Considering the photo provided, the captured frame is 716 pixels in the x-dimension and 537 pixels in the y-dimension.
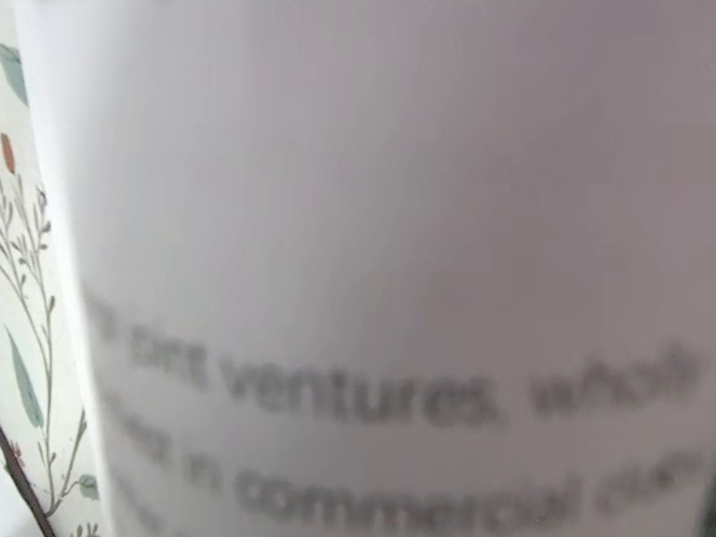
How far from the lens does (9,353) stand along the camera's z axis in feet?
0.642

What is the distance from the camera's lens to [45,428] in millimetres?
192

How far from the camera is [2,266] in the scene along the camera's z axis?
0.601ft

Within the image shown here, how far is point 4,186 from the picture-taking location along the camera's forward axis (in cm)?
16.9
